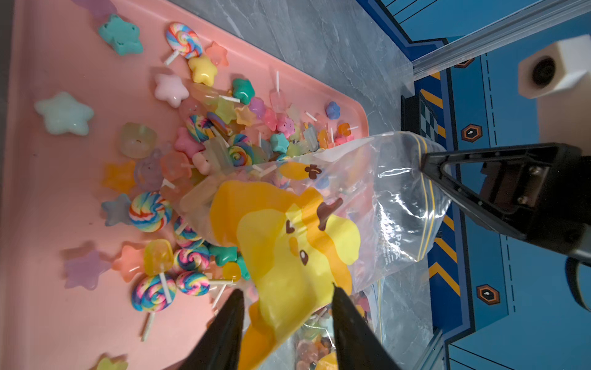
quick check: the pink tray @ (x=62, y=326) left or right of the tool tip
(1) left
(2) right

(1) left

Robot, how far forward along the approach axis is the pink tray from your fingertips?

0.9 cm

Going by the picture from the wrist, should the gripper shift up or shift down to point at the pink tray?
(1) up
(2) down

(2) down

